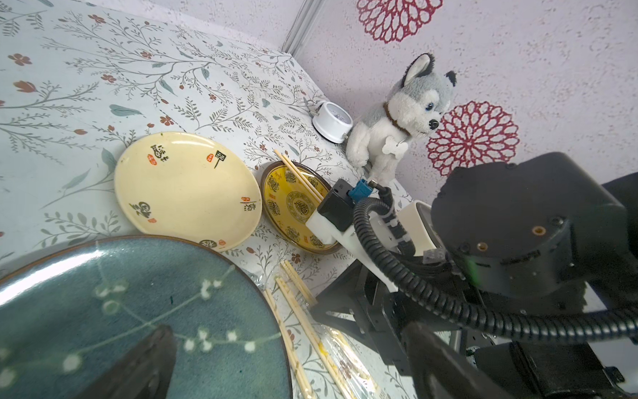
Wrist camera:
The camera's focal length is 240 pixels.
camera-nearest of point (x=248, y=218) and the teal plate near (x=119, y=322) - The teal plate near (x=119, y=322).
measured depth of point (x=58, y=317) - 13.4cm.
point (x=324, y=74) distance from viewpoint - 73.7cm.
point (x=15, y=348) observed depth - 11.8cm.
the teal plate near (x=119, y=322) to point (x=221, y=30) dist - 59.9cm.
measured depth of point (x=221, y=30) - 54.3cm.
